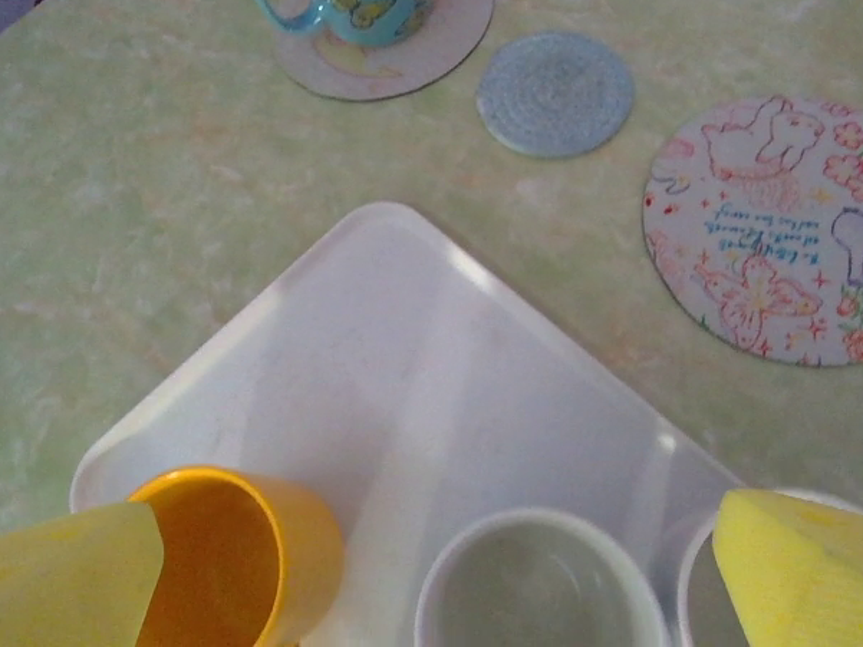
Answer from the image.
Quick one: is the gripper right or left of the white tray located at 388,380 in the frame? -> Right
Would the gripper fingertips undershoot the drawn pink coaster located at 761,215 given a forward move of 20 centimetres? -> Yep
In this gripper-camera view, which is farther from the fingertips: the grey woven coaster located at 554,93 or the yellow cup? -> The grey woven coaster
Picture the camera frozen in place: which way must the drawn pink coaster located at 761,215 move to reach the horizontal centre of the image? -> Left
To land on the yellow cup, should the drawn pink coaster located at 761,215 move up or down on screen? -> Down
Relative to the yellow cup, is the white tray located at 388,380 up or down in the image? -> Up
